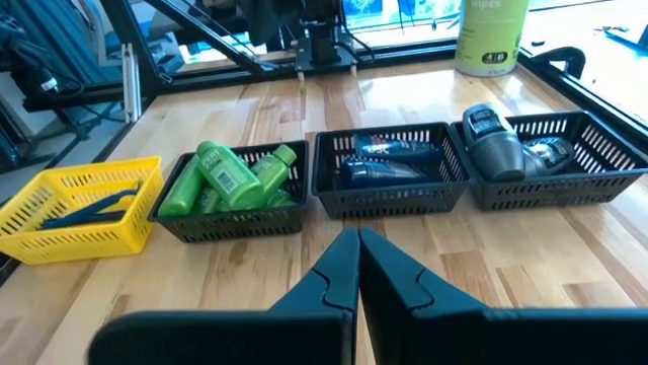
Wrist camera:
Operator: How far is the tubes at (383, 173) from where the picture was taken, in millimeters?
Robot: Roughly 336 millimeters from the viewpoint.
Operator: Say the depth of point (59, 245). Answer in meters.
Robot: About 0.322 meters.
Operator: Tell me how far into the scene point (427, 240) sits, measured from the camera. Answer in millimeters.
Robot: About 319 millimeters.
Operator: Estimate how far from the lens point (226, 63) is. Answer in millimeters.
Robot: Point (226, 63) sits about 731 millimeters away.
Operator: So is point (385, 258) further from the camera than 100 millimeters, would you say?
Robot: No.
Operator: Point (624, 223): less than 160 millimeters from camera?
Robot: No.
